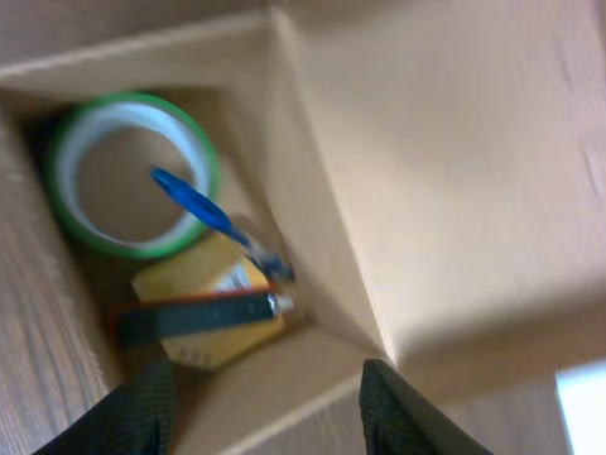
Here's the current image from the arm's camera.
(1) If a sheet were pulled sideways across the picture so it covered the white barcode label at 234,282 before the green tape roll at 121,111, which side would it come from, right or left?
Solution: right
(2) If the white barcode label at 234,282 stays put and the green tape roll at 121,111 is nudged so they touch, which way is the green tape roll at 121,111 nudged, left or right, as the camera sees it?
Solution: right
